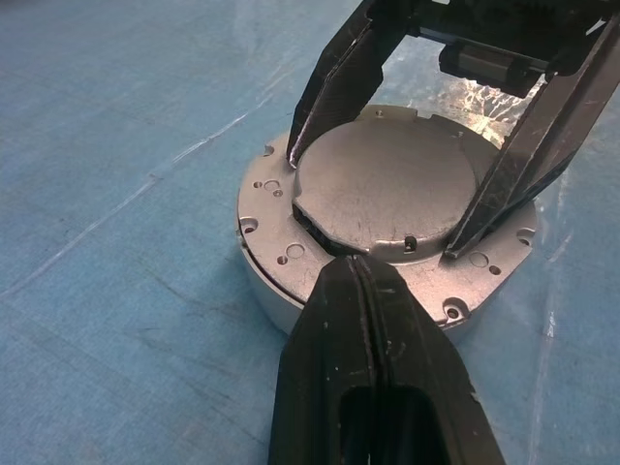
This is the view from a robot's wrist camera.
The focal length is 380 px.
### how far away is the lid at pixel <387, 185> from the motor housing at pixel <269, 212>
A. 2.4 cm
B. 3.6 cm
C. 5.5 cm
B. 3.6 cm

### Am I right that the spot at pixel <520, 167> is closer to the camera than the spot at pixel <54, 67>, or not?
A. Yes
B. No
A. Yes

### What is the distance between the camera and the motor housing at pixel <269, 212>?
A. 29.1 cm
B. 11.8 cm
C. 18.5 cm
B. 11.8 cm

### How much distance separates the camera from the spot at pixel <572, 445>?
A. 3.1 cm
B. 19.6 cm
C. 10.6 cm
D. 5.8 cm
C. 10.6 cm

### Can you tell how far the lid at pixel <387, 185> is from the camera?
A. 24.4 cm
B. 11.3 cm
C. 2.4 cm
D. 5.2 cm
B. 11.3 cm

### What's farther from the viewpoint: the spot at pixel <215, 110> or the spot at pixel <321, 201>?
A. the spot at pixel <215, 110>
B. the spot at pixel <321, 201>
A. the spot at pixel <215, 110>

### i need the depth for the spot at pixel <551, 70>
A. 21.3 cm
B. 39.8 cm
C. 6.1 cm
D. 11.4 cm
D. 11.4 cm

